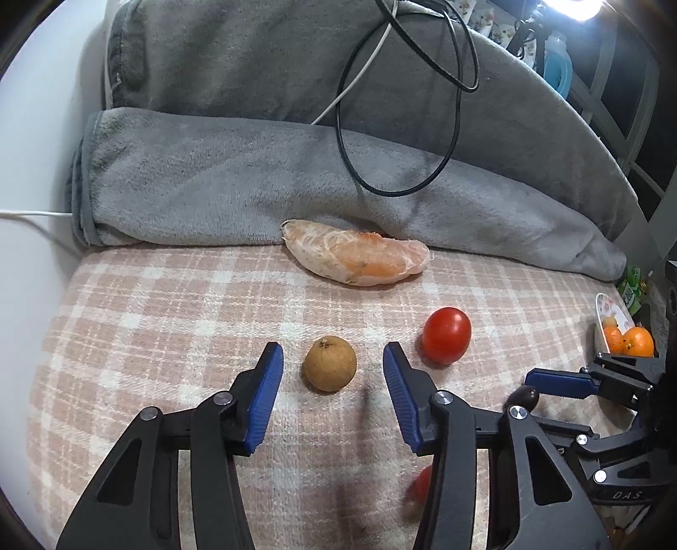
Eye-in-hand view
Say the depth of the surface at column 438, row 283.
188 millimeters
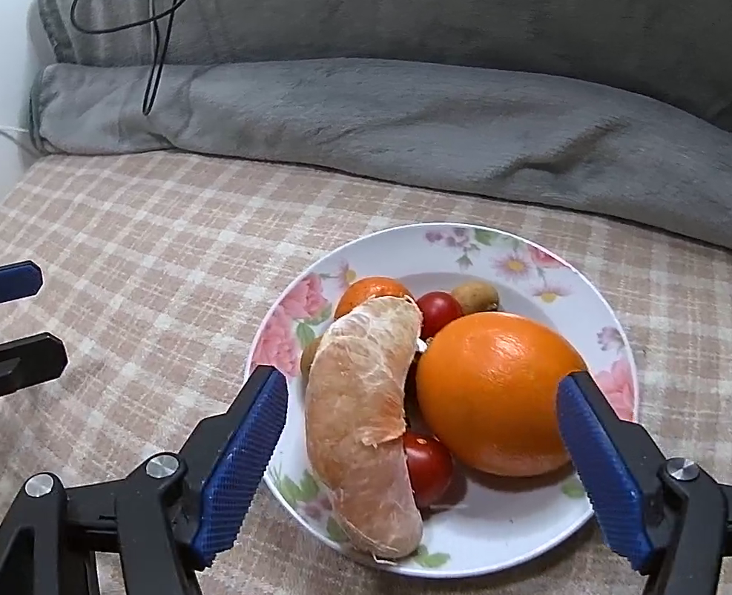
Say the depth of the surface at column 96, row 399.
241 millimeters
